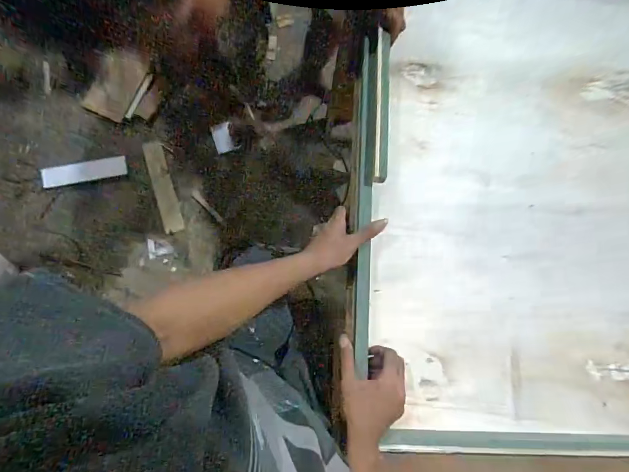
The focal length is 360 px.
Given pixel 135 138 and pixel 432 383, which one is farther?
pixel 135 138

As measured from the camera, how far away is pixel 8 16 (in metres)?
1.261

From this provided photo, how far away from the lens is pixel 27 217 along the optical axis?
1.422 meters

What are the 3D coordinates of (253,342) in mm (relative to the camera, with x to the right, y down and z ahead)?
(-77, 134, 451)

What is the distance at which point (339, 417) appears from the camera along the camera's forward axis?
45.4cm

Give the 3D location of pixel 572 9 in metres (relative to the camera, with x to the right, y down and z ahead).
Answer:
(0.690, -0.606, 0.976)

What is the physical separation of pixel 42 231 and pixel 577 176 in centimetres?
173.7

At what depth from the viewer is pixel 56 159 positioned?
1.349m

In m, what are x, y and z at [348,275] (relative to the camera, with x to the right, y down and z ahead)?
(0.049, 0.058, 0.523)

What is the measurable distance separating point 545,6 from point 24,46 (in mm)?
1756

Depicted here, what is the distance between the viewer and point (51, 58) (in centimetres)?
130.2

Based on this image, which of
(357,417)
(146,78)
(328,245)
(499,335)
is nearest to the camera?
(357,417)

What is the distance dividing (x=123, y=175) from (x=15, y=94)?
498 millimetres

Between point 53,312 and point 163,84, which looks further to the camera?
point 163,84

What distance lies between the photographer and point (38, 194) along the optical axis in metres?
1.434

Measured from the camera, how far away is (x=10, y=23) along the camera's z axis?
4.143 feet

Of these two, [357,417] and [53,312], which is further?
[357,417]

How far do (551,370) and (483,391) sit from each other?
125 millimetres

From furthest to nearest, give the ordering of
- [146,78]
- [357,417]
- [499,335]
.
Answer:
[146,78] > [499,335] > [357,417]

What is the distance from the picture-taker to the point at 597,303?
60.1cm

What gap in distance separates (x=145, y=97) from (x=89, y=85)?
0.638 feet

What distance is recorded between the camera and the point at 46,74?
1.327 meters

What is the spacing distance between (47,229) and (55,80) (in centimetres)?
56.7
